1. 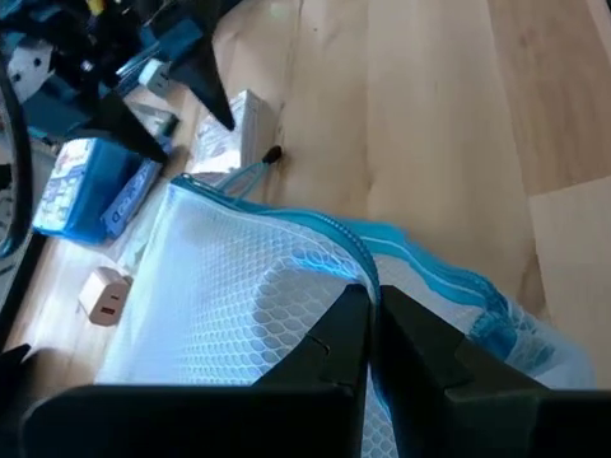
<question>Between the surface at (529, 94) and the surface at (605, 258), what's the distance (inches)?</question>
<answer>3.7in</answer>
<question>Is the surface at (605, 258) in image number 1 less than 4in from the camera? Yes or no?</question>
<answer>no</answer>
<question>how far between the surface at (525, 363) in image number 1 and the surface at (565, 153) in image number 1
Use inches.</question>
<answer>3.8in</answer>
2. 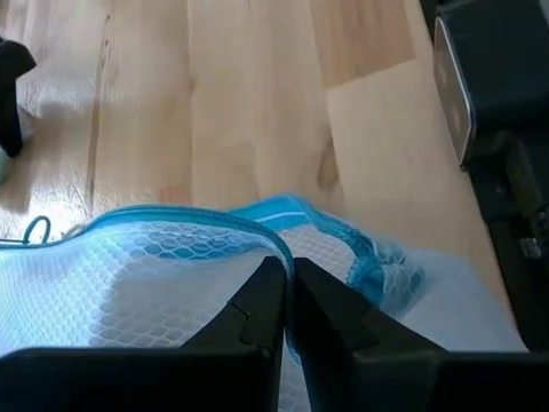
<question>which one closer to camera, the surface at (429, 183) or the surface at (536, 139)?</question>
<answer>the surface at (536, 139)</answer>
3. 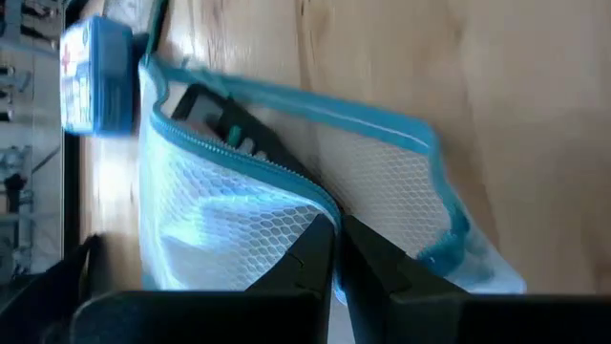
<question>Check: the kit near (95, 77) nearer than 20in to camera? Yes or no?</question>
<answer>yes</answer>
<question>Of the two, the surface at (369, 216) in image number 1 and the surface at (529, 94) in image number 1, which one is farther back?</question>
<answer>the surface at (369, 216) in image number 1</answer>
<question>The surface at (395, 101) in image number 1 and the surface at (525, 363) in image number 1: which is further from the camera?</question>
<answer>the surface at (395, 101) in image number 1</answer>
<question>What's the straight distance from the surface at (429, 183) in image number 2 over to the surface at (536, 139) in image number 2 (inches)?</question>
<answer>2.0in</answer>
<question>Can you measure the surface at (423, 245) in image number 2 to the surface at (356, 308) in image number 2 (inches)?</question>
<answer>3.7in</answer>
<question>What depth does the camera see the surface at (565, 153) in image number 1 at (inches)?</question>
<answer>7.0in</answer>
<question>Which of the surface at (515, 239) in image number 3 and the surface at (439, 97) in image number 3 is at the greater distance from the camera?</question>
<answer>the surface at (439, 97) in image number 3</answer>
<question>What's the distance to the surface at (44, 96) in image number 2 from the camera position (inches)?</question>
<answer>13.0in</answer>
